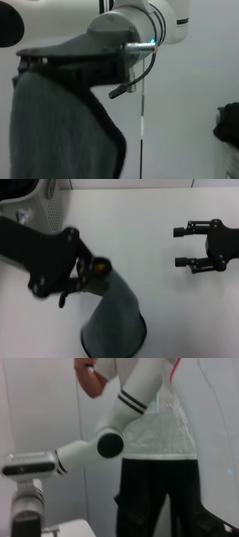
(1) From the camera's point of view, is the point at [224, 153] or the point at [187, 84] farther away? Use a full sentence.
Solution: When the point at [187, 84] and the point at [224, 153] are compared by camera distance, the farther is the point at [187, 84].
(2) need distance the point at [0, 72] to the point at [187, 84]
Use a full sentence.
Solution: The point at [0, 72] and the point at [187, 84] are 346 mm apart.
(3) What's the camera depth reading for the point at [185, 122]? Use a full sentence.
Solution: Along the camera's viewing axis, the point at [185, 122] is 812 mm out.
